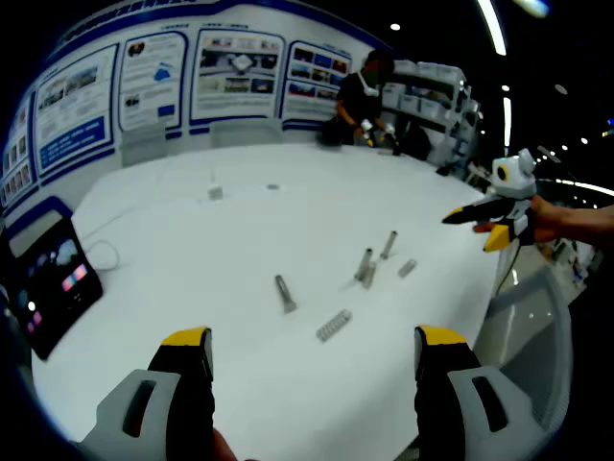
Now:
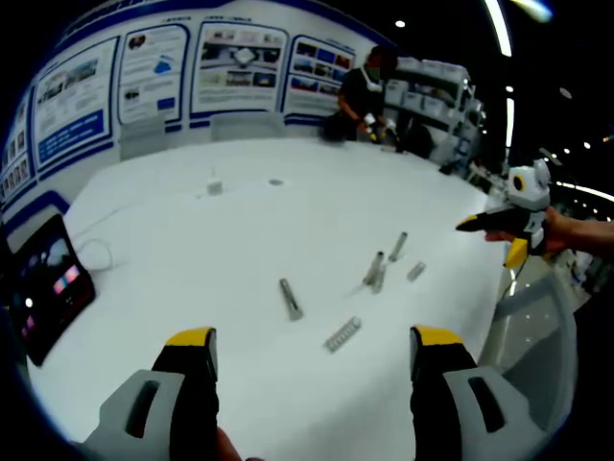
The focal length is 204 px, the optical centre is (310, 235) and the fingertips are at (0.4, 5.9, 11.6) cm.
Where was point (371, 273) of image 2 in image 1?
[362, 269]
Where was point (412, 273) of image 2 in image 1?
[403, 269]
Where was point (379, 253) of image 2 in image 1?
[368, 249]
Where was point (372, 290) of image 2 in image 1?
[363, 285]
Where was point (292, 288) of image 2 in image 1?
[287, 284]
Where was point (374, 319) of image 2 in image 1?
[365, 312]
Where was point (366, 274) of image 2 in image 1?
[356, 270]
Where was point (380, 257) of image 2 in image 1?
[369, 254]
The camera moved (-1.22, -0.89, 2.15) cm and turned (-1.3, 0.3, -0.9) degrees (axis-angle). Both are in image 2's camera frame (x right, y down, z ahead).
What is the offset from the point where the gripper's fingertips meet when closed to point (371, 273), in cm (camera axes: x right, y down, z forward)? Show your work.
In image 1: (362, 269)
Lens distortion: too large to triangulate
Depth ≈ 28.2 cm
Right of the camera ≈ 8.9 cm
Down from the camera ≈ 5.5 cm
From the fingertips = (right, down, depth) − fingertips = (8.9, 5.5, 28.2) − (0.4, 5.9, 11.6) = (8.5, -0.4, 16.6) cm
Would closing now pinch that exact spot? no
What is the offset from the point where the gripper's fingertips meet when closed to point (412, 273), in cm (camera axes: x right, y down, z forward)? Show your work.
In image 1: (403, 269)
Lens distortion: too large to triangulate
Depth ≈ 31.8 cm
Right of the camera ≈ 17.6 cm
Down from the camera ≈ 6.5 cm
From the fingertips = (right, down, depth) − fingertips = (17.6, 6.5, 31.8) − (0.4, 5.9, 11.6) = (17.2, 0.6, 20.2) cm
Would closing now pinch that exact spot? no
